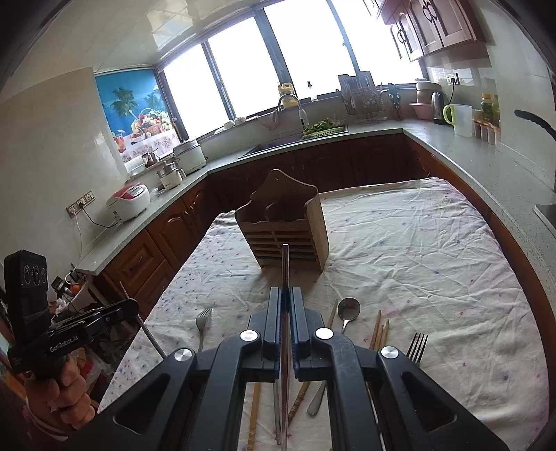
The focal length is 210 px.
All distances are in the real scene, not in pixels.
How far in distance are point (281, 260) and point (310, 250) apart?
0.240 ft

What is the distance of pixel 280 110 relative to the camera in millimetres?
1602

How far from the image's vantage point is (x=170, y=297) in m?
0.466

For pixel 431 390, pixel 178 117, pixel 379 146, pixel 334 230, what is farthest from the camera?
pixel 178 117

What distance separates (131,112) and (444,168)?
2.452m

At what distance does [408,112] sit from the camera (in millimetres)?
1234

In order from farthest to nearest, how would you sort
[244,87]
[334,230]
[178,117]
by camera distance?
[178,117] → [244,87] → [334,230]

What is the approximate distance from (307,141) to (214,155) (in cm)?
121.9

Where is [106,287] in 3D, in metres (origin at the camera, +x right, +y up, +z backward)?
(-0.902, -0.254, -0.797)

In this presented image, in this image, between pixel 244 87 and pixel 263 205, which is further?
pixel 244 87

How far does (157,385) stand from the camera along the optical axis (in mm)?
50

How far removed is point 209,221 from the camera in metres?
1.563

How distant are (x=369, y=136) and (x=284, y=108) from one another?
844 mm

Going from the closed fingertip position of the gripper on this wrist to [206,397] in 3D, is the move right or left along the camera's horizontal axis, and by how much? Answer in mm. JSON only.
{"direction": "left", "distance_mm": 23}

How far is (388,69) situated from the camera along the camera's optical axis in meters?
1.268

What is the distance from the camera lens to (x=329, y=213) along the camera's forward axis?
0.555 meters

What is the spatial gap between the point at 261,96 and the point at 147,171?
4.223 ft

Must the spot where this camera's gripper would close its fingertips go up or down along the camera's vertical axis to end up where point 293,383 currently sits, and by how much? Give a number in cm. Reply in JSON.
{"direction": "down", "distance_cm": 15.6}

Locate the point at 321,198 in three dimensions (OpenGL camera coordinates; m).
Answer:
(0.115, 0.118, -0.621)

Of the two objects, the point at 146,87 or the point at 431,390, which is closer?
the point at 431,390

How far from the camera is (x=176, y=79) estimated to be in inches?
68.47

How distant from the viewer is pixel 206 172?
5.022 ft

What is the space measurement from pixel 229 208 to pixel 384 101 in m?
1.513

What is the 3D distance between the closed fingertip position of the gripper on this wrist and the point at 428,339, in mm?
235

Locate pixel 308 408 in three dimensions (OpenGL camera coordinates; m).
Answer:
(0.032, -0.210, -0.201)

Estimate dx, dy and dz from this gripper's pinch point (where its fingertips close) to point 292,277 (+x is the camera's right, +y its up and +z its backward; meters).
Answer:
(0.019, -0.040, -0.279)

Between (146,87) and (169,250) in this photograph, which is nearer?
(169,250)
